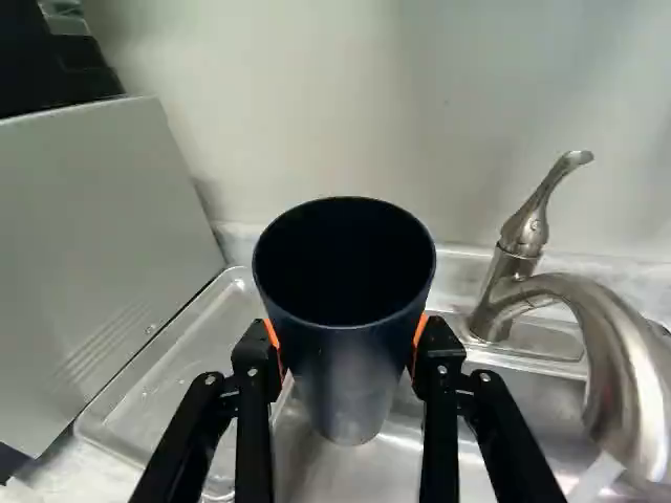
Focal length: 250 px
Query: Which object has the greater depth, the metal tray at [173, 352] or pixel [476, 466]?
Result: the metal tray at [173, 352]
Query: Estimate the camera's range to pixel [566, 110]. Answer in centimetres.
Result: 29.4 centimetres
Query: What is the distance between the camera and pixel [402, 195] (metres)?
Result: 0.405 metres
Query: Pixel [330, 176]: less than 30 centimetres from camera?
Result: no
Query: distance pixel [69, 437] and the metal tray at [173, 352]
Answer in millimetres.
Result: 138 millimetres
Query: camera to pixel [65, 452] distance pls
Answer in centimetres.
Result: 27.4 centimetres
